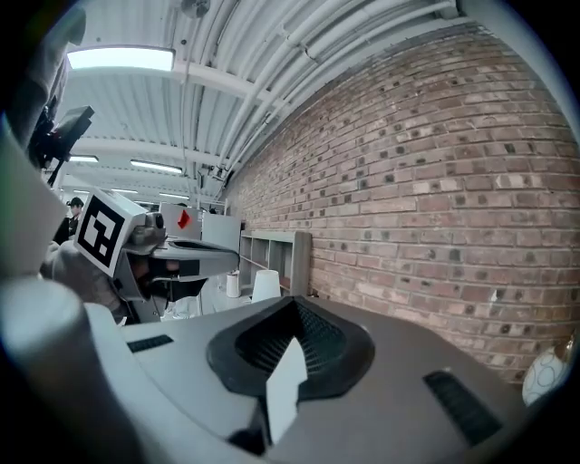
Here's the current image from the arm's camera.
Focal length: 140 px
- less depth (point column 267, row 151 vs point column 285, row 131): point column 285, row 131
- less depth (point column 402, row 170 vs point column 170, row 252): point column 170, row 252
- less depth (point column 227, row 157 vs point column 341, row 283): point column 341, row 283
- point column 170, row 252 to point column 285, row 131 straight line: 1460 millimeters
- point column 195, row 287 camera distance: 166 millimeters
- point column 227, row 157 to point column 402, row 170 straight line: 2673 millimeters
